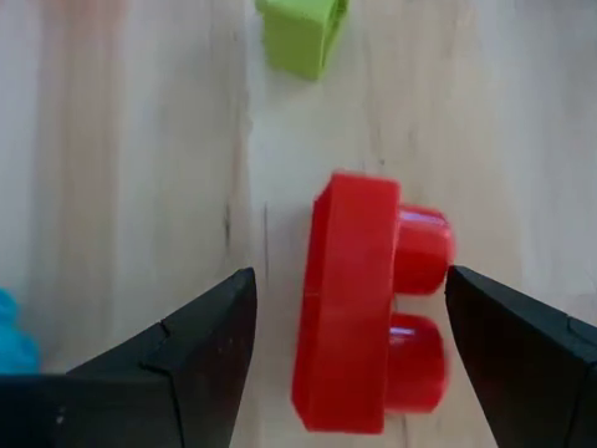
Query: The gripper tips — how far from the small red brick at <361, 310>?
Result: about 1.0 centimeters
